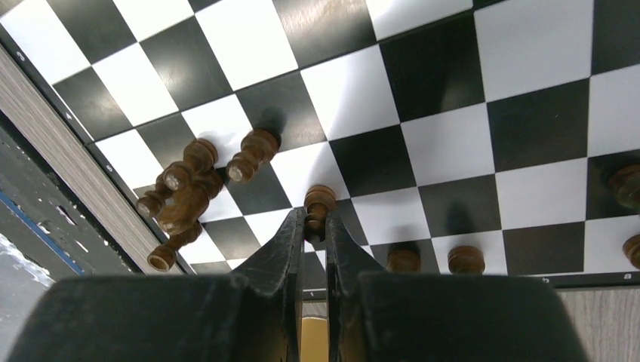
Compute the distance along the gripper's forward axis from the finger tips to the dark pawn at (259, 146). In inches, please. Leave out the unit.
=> 0.7
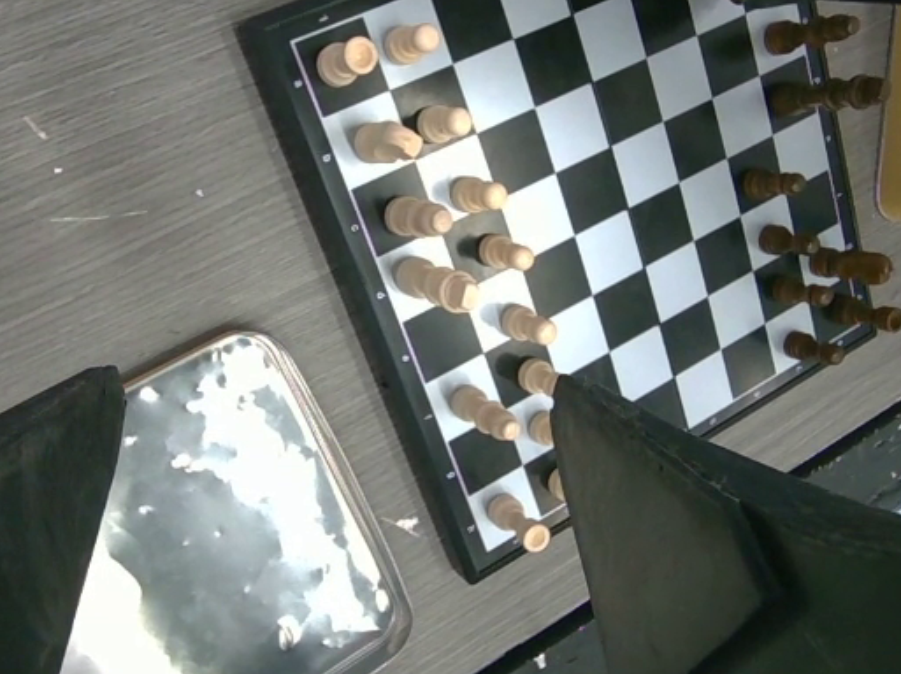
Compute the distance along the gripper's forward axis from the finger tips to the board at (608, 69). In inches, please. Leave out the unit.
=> 8.8
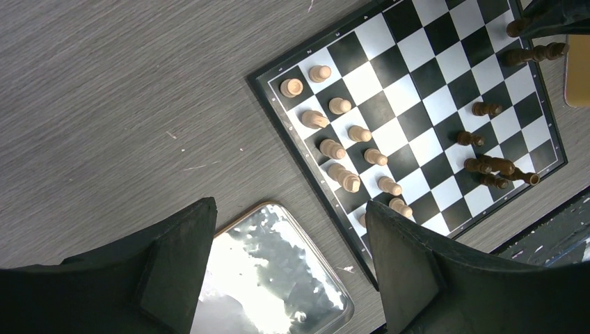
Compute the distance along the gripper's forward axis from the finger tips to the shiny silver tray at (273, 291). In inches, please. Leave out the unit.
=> 1.2
